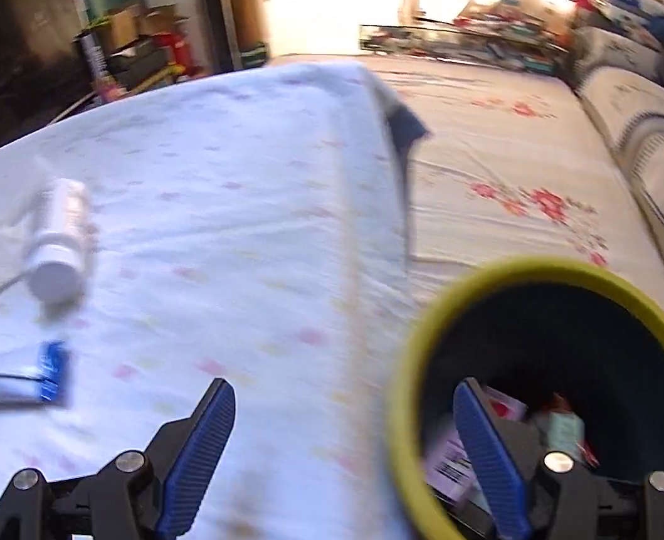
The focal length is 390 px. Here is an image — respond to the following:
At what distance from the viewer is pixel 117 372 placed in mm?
170

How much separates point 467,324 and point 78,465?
9.92 inches

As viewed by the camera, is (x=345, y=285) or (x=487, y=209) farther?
(x=487, y=209)

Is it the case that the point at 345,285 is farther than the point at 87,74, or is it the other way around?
the point at 87,74

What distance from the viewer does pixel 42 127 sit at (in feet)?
4.520

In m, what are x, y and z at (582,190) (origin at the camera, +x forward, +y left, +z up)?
(1.046, -0.809, 0.270)

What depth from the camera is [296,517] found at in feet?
0.404

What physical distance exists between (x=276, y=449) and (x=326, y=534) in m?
0.040

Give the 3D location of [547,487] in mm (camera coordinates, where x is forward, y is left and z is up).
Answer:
(62, -45, -45)

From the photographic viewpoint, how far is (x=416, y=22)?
6.936 feet

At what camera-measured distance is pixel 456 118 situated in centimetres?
139.3

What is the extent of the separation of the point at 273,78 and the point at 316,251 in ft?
0.784

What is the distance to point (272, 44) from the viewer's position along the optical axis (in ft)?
7.962

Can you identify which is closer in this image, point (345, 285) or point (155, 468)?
point (155, 468)

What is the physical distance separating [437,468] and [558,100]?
6.301ft

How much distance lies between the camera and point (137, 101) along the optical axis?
36.5 centimetres

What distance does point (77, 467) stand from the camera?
135 mm

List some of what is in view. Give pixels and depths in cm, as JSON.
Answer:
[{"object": "yellow-rimmed trash bin", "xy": [554, 280], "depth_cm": 24.9}]
